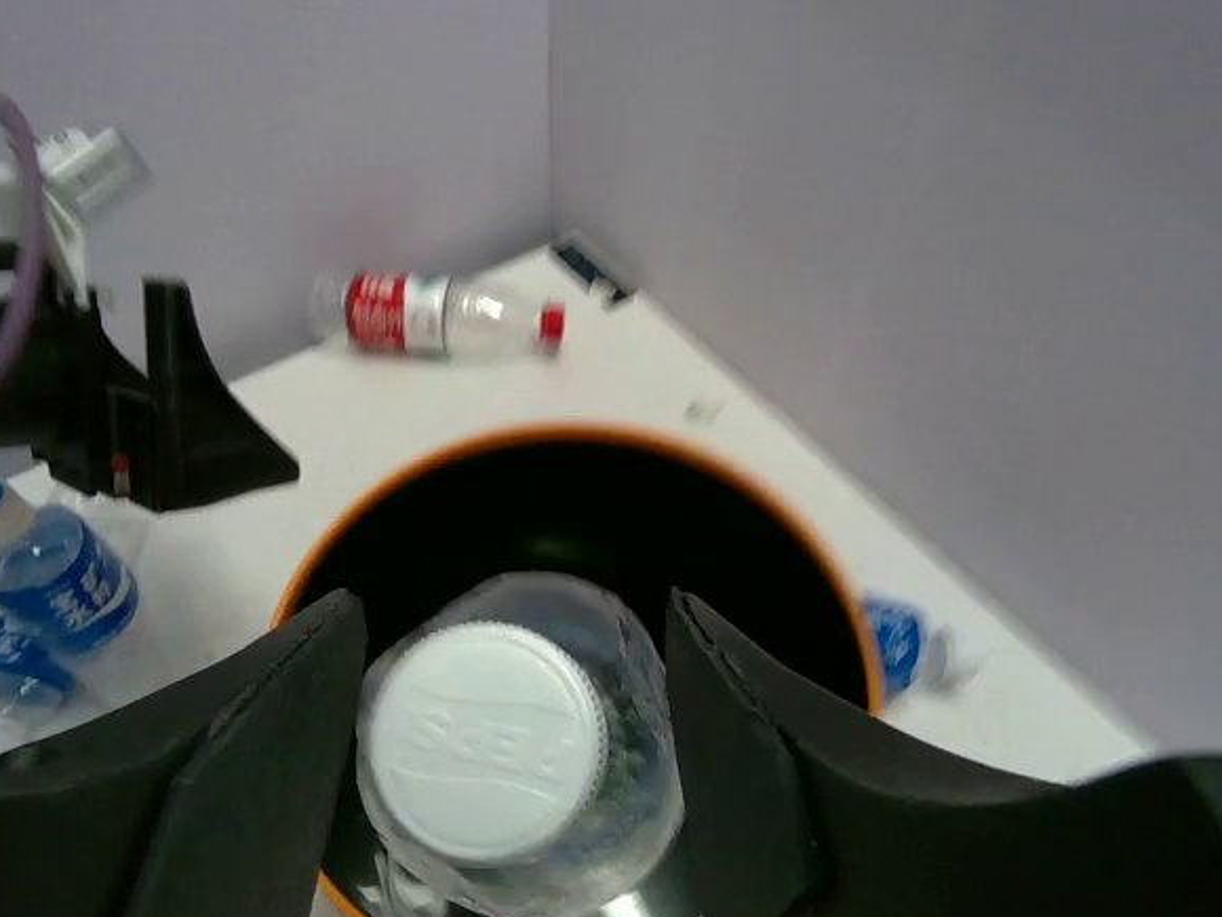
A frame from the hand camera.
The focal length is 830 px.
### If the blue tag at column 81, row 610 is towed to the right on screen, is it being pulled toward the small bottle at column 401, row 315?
Yes.

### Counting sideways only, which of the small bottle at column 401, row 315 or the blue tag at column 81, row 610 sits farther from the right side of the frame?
The blue tag.

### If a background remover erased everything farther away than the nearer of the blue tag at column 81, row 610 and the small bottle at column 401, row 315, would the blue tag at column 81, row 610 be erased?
No.

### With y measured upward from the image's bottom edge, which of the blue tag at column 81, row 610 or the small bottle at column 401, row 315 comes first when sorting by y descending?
The small bottle.

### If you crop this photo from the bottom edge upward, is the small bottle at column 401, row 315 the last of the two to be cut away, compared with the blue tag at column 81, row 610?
Yes.

